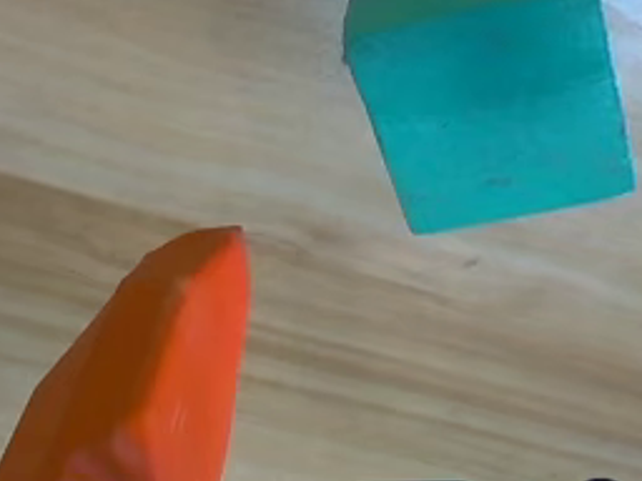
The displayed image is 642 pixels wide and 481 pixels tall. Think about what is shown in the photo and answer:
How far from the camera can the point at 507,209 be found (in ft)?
0.549

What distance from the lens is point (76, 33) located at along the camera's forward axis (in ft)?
0.672

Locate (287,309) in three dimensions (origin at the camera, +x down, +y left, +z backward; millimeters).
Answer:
(17, 7, -246)

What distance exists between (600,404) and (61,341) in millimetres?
139

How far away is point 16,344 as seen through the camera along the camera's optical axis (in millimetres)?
264

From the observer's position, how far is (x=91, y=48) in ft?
0.677

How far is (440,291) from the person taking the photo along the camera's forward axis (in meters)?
0.236

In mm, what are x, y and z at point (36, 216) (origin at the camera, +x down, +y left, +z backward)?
(-6, 64, -237)

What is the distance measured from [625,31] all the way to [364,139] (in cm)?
5.9

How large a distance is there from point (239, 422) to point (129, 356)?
0.169m

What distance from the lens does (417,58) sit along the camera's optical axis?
0.499ft

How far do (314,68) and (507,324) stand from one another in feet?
0.269

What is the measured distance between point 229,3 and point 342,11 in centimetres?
2.2

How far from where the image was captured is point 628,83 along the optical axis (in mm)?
194

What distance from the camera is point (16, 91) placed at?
0.216 m

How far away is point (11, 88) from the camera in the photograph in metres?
0.215

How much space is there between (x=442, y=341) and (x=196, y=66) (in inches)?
3.61

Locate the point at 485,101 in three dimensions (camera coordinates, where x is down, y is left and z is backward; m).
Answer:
(-0.022, -0.026, -0.155)
